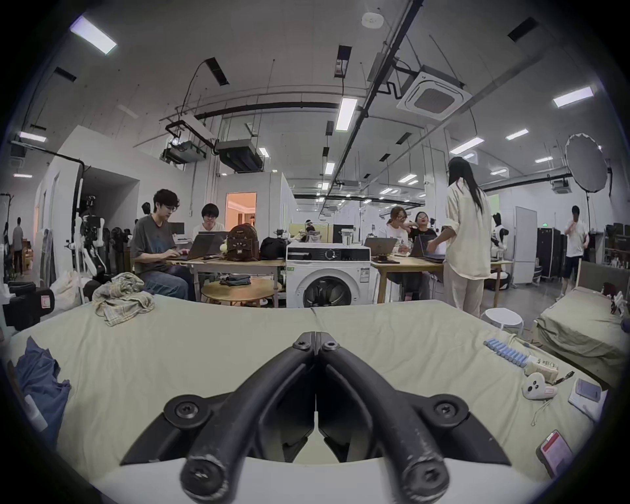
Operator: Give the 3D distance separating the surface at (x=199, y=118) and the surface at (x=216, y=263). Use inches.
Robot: Between the surface at (x=199, y=118) and the surface at (x=216, y=263), the distance is 164.5in.
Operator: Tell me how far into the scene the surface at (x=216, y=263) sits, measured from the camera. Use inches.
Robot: The camera is separated from the surface at (x=216, y=263) by 47.7in.
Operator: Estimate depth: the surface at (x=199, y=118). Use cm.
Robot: The surface at (x=199, y=118) sits 306.6cm from the camera.
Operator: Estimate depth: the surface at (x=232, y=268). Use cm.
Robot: The surface at (x=232, y=268) has a depth from the camera of 126.3cm.
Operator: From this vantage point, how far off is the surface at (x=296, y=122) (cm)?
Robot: The range from the camera to the surface at (x=296, y=122) is 546.8cm.
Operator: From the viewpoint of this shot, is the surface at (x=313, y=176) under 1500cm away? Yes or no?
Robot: yes
